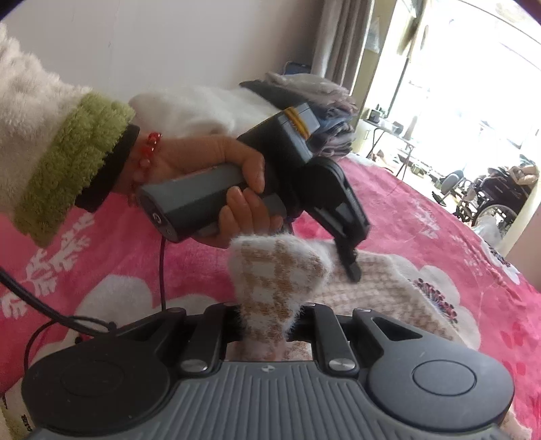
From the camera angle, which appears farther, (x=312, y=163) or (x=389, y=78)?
(x=389, y=78)

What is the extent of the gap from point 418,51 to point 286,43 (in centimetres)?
152.8

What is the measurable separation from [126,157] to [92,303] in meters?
0.17

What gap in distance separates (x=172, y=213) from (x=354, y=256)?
0.18m

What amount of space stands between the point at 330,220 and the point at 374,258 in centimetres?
12.0

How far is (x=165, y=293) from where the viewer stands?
0.25 meters

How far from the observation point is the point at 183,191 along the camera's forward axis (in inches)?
5.53

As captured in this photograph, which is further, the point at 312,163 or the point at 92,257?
the point at 92,257

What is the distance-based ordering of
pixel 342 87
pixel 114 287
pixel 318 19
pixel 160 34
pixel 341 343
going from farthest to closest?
pixel 318 19 > pixel 160 34 > pixel 342 87 > pixel 114 287 > pixel 341 343

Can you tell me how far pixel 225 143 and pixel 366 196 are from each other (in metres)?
0.47

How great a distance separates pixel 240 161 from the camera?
17.2cm

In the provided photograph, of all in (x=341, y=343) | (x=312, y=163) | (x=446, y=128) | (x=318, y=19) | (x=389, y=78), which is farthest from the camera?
(x=446, y=128)

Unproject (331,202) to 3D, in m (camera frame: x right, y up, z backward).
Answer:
(0.052, 0.027, -0.208)

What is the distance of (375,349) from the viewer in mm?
64

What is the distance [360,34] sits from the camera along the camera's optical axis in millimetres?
1208

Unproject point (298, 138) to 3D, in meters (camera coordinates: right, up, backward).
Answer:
(0.023, 0.078, -0.195)

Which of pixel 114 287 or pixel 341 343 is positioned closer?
pixel 341 343

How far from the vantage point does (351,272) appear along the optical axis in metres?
0.25

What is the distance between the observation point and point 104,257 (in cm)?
25.6

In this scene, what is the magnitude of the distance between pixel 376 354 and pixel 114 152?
0.18 metres

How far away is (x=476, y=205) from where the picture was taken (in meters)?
1.64

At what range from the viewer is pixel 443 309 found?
33.1cm

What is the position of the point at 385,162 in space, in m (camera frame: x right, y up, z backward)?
(1.316, 0.811, -2.586)
